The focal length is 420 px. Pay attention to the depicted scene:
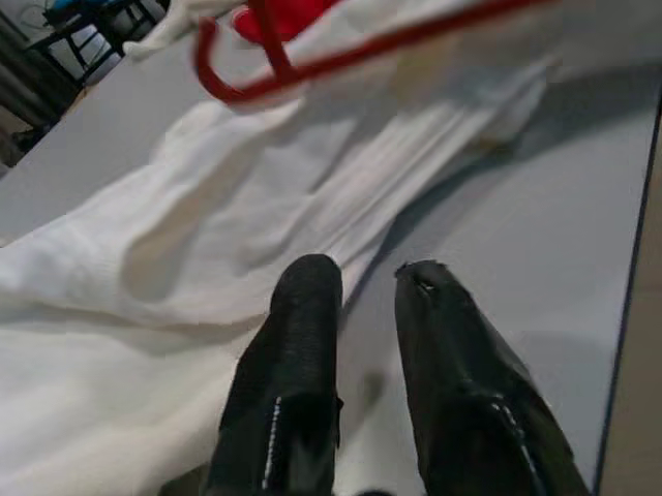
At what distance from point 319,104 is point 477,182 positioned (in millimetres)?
68

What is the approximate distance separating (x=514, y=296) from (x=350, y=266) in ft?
0.181

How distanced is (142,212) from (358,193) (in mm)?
73

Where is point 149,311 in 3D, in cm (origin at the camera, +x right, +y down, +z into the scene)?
(-6.0, 1.9, 13.8)

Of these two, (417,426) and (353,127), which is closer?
(417,426)

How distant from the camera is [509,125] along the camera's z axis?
6.32 inches

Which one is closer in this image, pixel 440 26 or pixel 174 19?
pixel 440 26

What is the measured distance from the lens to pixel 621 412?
0.101 m

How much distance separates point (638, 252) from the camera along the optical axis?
122mm

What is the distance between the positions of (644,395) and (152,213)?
14.6cm

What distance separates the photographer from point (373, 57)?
0.142m

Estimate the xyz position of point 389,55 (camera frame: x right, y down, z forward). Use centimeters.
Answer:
(2.0, -6.9, 14.6)

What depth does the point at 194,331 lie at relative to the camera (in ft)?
0.489

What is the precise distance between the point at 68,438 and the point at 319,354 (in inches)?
4.27

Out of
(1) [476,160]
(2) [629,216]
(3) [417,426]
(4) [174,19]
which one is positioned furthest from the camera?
(4) [174,19]

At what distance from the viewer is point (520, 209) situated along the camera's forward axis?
148 millimetres

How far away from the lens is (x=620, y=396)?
103 mm

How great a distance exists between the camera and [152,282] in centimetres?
13.9

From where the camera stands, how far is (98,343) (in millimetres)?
151

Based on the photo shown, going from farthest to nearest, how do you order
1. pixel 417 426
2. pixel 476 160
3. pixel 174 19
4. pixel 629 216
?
pixel 174 19
pixel 476 160
pixel 629 216
pixel 417 426

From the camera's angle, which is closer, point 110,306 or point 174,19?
point 110,306

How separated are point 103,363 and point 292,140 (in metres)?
0.103

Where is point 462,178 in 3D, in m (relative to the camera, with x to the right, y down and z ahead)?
(0.052, -0.030, 0.169)
